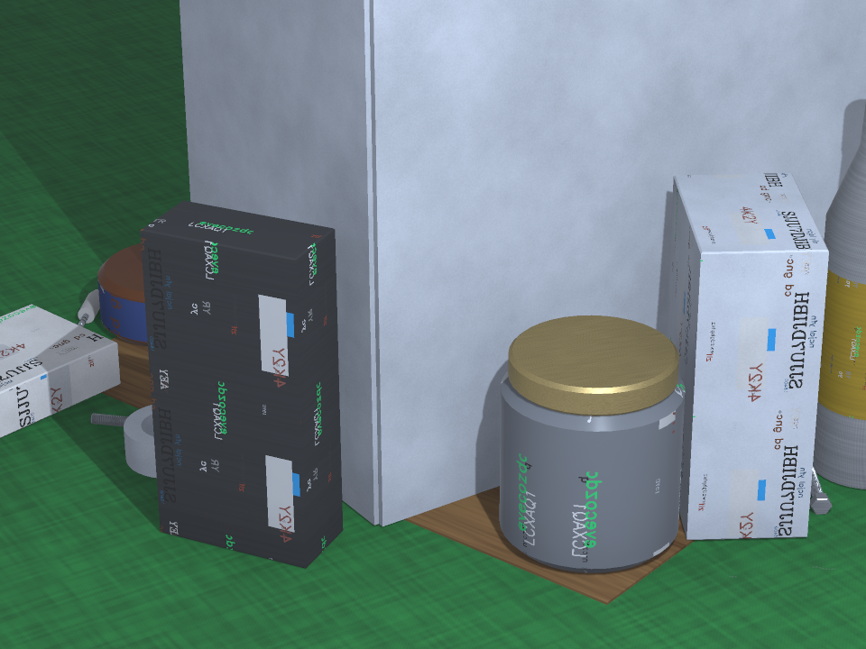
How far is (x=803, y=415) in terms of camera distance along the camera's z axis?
1.11 metres

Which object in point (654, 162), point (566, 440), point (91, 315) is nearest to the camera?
point (566, 440)

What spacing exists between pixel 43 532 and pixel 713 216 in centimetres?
36.8

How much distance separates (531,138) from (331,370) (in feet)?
0.49

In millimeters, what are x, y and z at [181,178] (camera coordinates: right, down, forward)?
(-171, -99, 1569)

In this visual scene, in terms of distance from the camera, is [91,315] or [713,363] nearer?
[713,363]

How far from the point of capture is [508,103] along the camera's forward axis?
3.602ft

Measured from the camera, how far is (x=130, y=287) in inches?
52.17

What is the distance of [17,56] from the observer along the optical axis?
1798 mm

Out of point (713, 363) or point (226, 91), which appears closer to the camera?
point (713, 363)

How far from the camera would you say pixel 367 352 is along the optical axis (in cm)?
111.3

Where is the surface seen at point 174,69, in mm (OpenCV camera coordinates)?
(-199, -196, 1768)

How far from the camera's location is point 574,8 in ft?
3.61

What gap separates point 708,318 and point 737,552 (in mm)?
125

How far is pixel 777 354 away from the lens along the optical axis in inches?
43.07

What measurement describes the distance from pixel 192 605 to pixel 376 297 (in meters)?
0.17

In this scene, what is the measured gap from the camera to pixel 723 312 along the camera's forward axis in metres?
1.08
